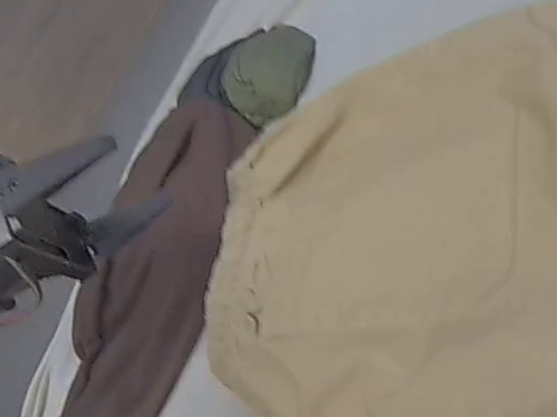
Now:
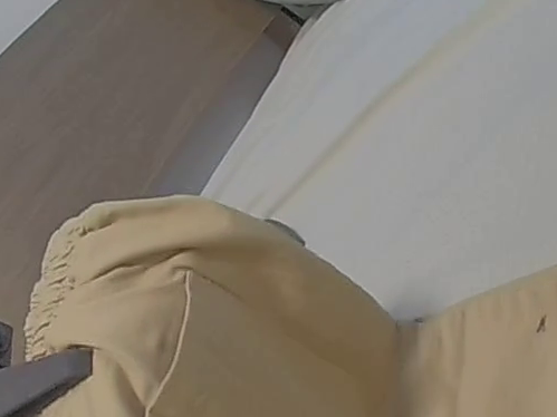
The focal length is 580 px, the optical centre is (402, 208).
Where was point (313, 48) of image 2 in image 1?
out of view
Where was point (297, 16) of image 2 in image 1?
out of view
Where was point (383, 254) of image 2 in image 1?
[399, 26]
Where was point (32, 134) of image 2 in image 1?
out of view
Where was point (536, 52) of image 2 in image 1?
out of view
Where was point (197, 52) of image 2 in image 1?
out of view
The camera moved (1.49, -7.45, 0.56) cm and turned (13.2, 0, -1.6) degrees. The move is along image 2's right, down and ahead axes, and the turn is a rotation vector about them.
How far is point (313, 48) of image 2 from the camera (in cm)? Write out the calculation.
In image 1: out of view, so can't triangulate
Estimated depth ≈ 117.5 cm
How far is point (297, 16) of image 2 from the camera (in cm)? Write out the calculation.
In image 1: out of view, so can't triangulate
Estimated depth ≈ 144.1 cm
